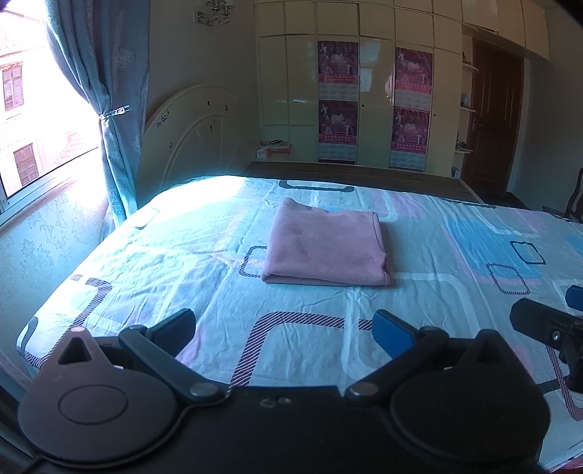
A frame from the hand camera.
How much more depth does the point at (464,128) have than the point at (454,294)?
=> I'd say 2117 millimetres.
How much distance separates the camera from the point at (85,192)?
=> I'd say 780 millimetres.
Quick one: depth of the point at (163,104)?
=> It's 1075 millimetres away.
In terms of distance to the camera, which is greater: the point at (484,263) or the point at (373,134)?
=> The point at (373,134) is the more distant one.
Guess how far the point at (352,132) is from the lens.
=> 2545 millimetres from the camera.
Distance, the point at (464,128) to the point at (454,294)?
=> Somewhere around 3222 millimetres.
